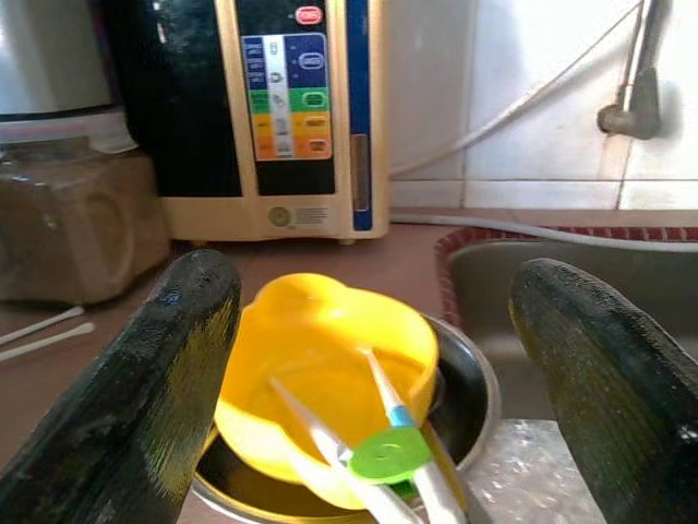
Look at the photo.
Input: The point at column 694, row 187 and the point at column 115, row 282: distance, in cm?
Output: Approximately 64.4 centimetres
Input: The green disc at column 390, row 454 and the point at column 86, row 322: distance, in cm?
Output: Approximately 29.3 centimetres
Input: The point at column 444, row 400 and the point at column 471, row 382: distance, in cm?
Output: Approximately 1.7 centimetres
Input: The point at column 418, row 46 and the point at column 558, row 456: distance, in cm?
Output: Approximately 45.7 centimetres
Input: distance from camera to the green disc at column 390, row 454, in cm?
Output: Approximately 13.7 centimetres
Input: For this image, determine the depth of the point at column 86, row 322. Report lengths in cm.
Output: Approximately 33.5 centimetres
